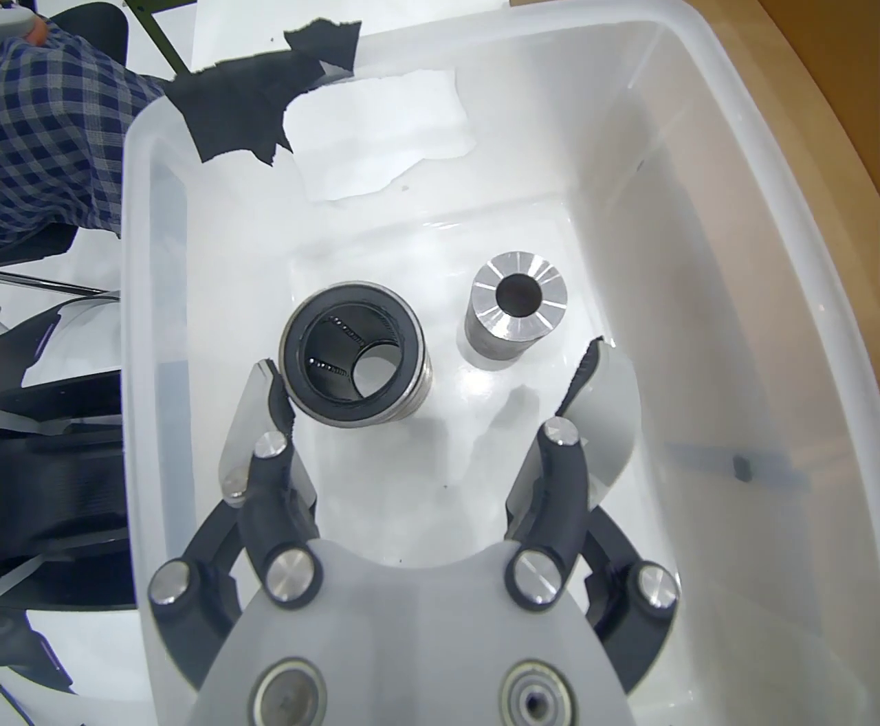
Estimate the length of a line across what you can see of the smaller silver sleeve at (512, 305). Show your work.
True size ≈ 3.8 cm
Endpoints: (482, 265), (538, 340)
Size in pixels = √((538 − 482)² + (340 − 265)²) = 94 px
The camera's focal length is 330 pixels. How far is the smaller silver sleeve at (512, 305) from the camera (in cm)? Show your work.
Depth = focal length × true size / size in pixels = 330 × 3.8 / 94 = 13.3 cm
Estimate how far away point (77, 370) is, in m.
0.432
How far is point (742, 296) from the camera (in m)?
0.097
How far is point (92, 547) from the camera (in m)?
0.435
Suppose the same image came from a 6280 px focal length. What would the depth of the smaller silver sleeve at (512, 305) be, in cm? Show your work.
Depth = focal length × true size / size in pixels = 6280 × 3.8 / 94 = 253.9 cm
